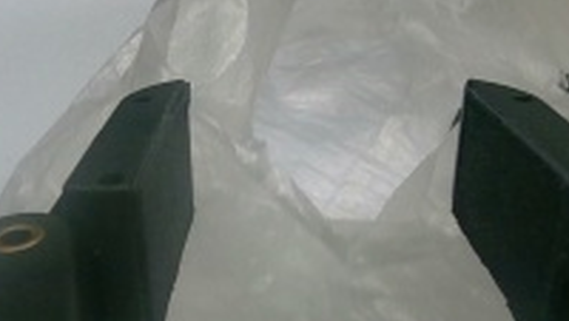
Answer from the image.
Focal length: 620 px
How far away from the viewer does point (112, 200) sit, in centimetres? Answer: 7.8
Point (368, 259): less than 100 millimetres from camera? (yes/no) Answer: no
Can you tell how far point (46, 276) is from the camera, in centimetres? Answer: 6.8
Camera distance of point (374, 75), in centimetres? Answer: 31.8
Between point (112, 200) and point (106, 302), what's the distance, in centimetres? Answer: 1.5
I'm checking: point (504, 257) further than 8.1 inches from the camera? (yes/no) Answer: no
